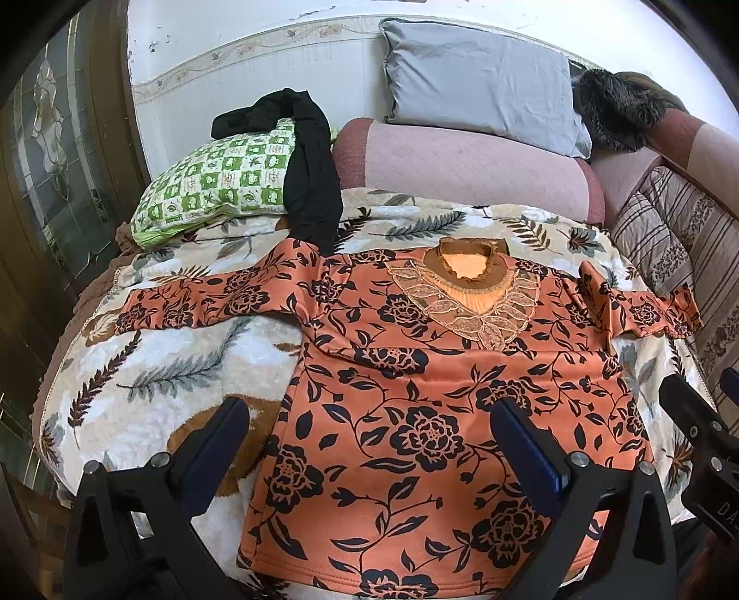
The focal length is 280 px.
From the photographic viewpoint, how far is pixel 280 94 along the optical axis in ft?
1.77

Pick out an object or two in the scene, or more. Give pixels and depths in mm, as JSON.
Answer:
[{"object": "leaf-print blanket", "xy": [153, 369], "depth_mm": 310}]

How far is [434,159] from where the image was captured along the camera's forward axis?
58.7cm

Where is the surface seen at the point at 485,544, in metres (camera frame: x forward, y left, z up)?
(0.173, -0.104, -0.200)

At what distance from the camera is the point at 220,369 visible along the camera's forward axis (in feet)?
1.04

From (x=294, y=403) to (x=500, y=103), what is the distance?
835 millimetres

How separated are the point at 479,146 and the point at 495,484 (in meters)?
0.72

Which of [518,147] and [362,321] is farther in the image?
[518,147]

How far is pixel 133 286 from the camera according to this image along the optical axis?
439 mm

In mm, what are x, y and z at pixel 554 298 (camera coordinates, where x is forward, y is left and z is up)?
(408, -318, 32)

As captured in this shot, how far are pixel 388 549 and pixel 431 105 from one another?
2.841 ft

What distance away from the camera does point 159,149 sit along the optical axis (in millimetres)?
760

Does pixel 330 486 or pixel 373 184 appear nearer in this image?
pixel 330 486

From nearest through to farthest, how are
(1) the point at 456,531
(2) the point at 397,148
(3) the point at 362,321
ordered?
(1) the point at 456,531, (3) the point at 362,321, (2) the point at 397,148

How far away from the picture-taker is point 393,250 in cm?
47.5

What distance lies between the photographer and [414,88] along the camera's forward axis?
0.56 m

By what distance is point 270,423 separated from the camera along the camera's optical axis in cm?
27.1

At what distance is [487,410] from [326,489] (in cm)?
18.2
